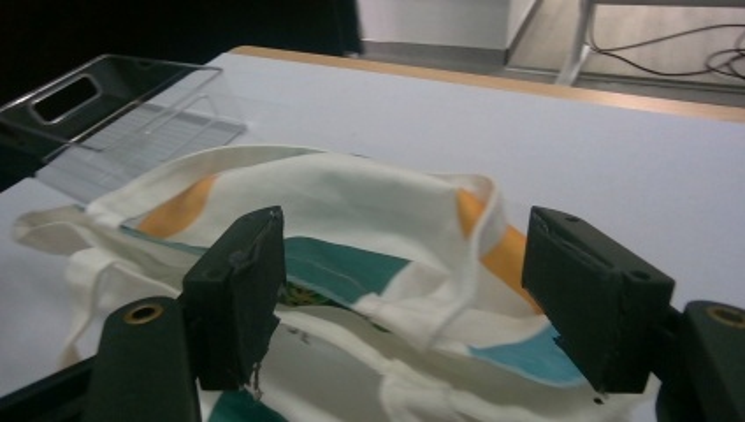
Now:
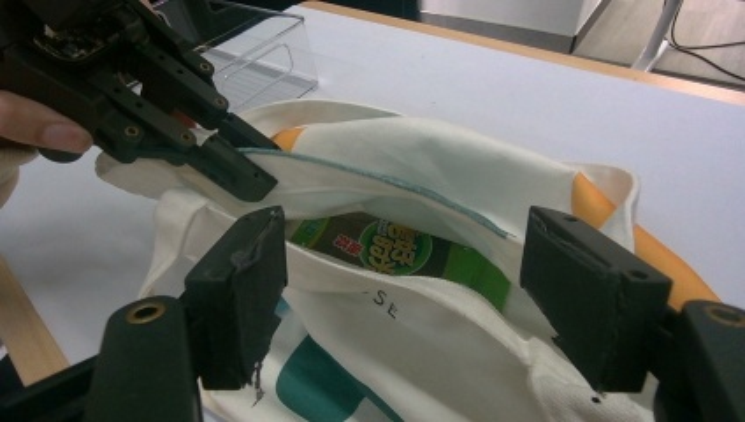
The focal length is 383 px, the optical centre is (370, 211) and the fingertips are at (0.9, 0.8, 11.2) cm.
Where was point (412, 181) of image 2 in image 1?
[321, 214]
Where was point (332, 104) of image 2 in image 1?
[244, 149]
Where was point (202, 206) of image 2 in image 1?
[108, 265]
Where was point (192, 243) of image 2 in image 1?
[102, 301]
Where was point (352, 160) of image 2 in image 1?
[264, 201]
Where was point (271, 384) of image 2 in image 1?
[205, 418]
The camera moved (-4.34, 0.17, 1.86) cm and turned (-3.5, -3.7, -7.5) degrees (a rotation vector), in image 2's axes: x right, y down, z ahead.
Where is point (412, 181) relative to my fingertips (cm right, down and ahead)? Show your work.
Same point in image 1: (321, 214)
Lens distortion: small
Corrected for the turn = (321, 214) rotated by (3.5, 3.7, 7.5) degrees = (347, 186)
Parallax in x = 347 - 412 = -65 px
Pixels from centre = 347 - 370 = -23 px
Depth = (focal length * move right - pixels from centre * move ahead) / parallax = (383 * (-4.34) - (-23) * 1.86) / (-65) = (-1662.22 - (-42.78)) / (-65) = -1619.44 / (-65) = 24.9 cm
Right of the camera = (x - centre x) * depth / focal length = (412 - 370) * 24.9 / 383 = 2.7 cm
Down from the camera = (y - centre y) * depth / focal length = (181 - 211) * 24.9 / 383 = -2.0 cm
From the fingertips = (right, down, depth) - fingertips = (2.7, -2.0, 24.9) - (0.9, 0.8, 11.2) = (1.8, -2.8, 13.7) cm
If I closed now, would that point be between the fingertips? no
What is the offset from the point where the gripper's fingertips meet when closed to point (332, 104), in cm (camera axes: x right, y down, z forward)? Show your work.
Same point in image 1: (244, 149)
Lens distortion: small
Corrected for the turn = (244, 149) rotated by (3.5, 3.7, 7.5) degrees = (280, 112)
Parallax in x = 280 - 332 = -52 px
Pixels from centre = 280 - 370 = -90 px
Depth = (focal length * move right - pixels from centre * move ahead) / parallax = (383 * (-4.34) - (-90) * 1.86) / (-52) = (-1662.22 - (-167.4)) / (-52) = -1494.82 / (-52) = 28.7 cm
Right of the camera = (x - centre x) * depth / focal length = (332 - 370) * 28.7 / 383 = -2.8 cm
Down from the camera = (y - centre y) * depth / focal length = (104 - 211) * 28.7 / 383 = -8.0 cm
From the fingertips = (right, down, depth) - fingertips = (-2.8, -8.0, 28.7) - (0.9, 0.8, 11.2) = (-3.7, -8.8, 17.5) cm
If I closed now, would that point be between the fingertips? no
